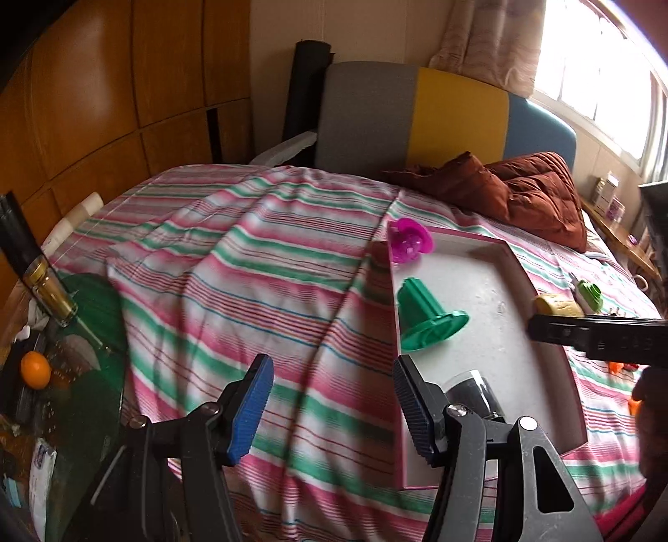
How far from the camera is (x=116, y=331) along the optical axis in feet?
0.707

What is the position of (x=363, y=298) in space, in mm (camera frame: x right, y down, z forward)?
(32, 7, 261)

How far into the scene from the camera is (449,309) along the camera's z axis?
0.834ft

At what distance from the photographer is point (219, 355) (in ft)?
0.698

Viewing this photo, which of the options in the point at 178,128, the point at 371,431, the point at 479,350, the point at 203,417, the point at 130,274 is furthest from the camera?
the point at 178,128

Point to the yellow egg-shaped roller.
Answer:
[557, 307]

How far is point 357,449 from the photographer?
15.9 cm

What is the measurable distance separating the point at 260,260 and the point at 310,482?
9.82 inches

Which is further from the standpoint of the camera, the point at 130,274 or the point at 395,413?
the point at 130,274

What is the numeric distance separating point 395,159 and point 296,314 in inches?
34.74

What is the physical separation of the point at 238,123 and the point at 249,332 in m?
1.289

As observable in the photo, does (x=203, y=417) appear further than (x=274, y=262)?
No

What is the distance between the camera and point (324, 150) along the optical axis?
953mm

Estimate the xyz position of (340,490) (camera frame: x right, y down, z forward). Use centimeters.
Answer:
(0.6, 13.6, 13.7)

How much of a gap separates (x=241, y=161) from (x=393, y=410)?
1.402 m

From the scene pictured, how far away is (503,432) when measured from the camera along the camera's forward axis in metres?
0.063

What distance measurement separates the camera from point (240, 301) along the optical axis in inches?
10.30

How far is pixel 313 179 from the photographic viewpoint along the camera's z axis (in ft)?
1.596
